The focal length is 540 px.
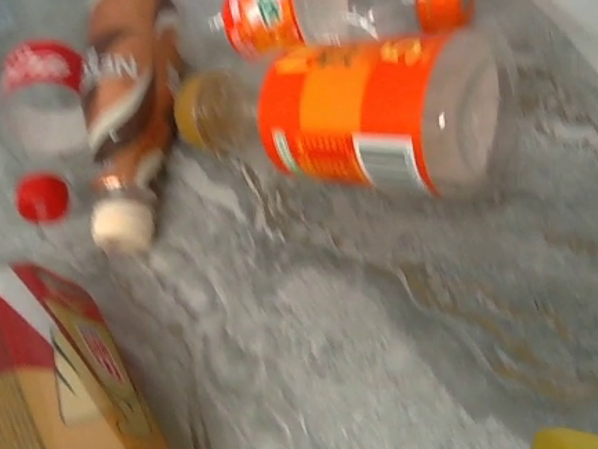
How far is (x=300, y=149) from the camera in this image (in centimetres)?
22.0

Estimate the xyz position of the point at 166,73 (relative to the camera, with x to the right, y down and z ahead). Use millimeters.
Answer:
(-78, -88, 316)

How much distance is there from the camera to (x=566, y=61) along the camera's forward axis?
235 mm

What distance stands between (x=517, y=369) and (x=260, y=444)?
0.102 meters

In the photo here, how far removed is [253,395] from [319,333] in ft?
0.128

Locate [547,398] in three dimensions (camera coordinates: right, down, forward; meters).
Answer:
(0.081, 0.057, 0.179)

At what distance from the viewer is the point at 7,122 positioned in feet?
1.139

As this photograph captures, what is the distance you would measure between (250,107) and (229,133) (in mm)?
17

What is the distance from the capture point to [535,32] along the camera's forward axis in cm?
24.9

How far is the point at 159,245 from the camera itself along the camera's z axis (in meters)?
0.296

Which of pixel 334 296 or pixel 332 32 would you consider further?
pixel 332 32

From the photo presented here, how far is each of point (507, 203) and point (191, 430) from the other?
0.163 metres

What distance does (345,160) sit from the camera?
8.22 inches

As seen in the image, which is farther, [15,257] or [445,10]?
[15,257]

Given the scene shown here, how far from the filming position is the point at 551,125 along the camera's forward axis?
0.738ft

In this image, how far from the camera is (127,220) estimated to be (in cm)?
27.9

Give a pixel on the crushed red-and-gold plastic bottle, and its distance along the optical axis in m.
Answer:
(61,422), 0.189 m

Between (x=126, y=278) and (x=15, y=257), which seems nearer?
(x=126, y=278)
